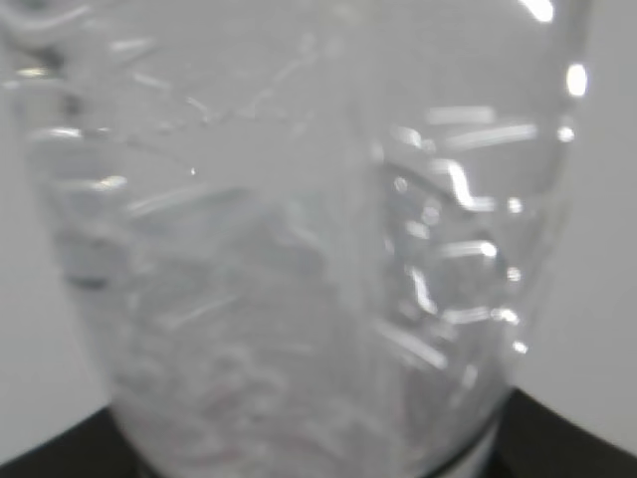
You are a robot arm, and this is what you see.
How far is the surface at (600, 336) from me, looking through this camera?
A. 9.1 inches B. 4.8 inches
A. 9.1 inches
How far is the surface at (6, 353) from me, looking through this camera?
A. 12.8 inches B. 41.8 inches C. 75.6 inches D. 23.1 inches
A. 12.8 inches
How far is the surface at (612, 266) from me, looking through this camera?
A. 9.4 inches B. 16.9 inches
A. 9.4 inches
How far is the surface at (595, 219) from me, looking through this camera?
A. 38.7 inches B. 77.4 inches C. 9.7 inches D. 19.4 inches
C. 9.7 inches
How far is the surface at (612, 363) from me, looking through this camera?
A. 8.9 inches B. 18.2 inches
A. 8.9 inches
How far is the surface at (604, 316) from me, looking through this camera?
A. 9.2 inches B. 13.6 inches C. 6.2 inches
A. 9.2 inches
